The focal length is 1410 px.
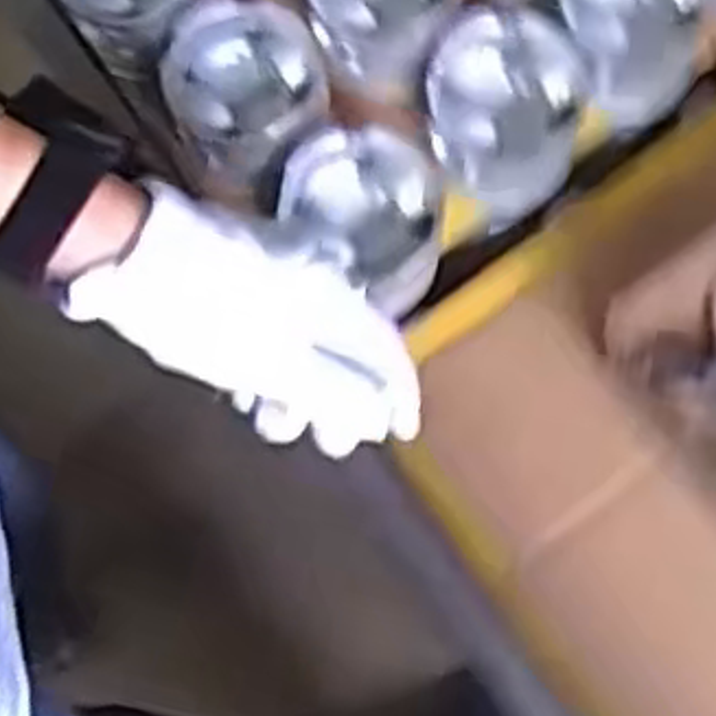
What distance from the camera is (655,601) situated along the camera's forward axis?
910mm

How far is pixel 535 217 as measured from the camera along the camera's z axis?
826 mm

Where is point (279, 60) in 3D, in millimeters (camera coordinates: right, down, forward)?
(-46, -171, 799)

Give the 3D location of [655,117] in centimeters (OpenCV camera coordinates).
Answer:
(18.2, -14.6, 84.1)

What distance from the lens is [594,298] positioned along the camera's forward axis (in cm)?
85.0

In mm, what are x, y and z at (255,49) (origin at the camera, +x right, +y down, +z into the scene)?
(-62, -184, 828)

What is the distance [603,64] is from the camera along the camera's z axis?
80.7 cm

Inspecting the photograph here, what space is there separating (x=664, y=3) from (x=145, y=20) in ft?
1.028

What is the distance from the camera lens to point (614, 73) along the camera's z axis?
0.806 meters

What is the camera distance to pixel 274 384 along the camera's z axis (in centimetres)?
50.7

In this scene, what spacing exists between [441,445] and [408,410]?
294 millimetres

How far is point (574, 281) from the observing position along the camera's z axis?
0.853 metres

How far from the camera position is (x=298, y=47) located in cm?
80.3

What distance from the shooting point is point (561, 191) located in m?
0.818

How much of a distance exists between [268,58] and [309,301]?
1.108 ft

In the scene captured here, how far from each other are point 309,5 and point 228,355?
368mm

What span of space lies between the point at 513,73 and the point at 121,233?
1.265 ft

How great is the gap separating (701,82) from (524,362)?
20.4cm
